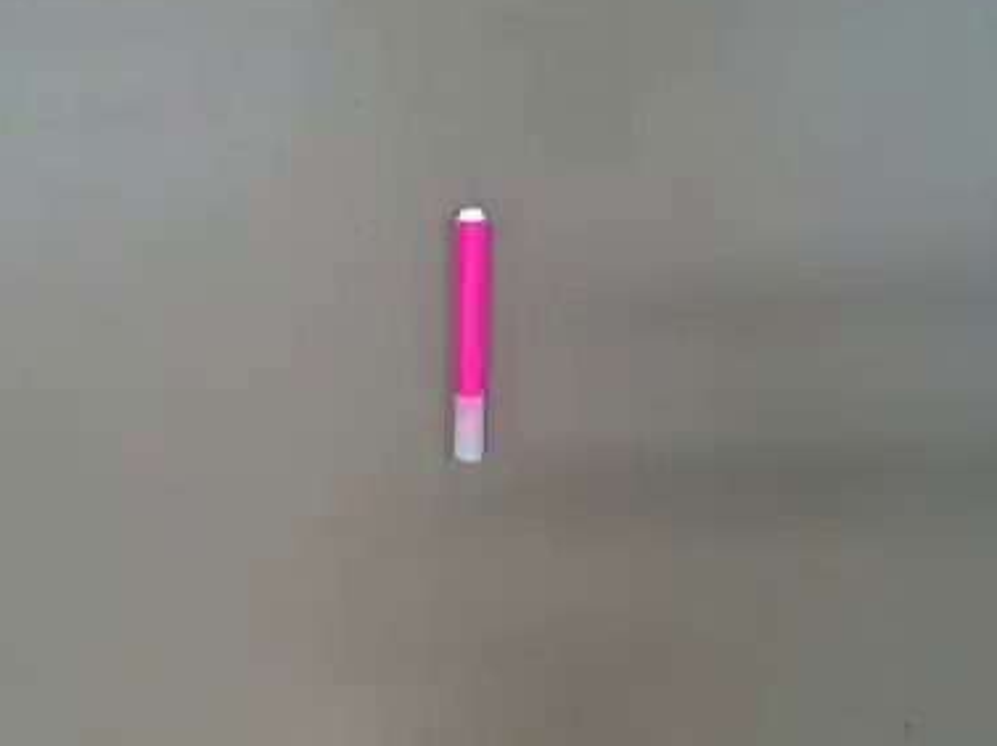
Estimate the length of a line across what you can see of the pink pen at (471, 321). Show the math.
True size ≈ 13.5 cm
Opposite edges: (469, 461), (473, 207)
Size in pixels = √((473 - 469)² + (461 - 207)²) = 254 px
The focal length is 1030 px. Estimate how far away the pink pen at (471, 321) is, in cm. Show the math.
Distance from the camera = focal length · true size / size in pixels = 1030 · 13.5 / 254 = 54.7 cm
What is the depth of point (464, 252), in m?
0.53
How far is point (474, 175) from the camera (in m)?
0.53
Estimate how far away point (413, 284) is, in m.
0.55
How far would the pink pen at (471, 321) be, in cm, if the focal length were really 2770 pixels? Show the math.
Distance from the camera = focal length · true size / size in pixels = 2770 · 13.5 / 254 = 147.2 cm
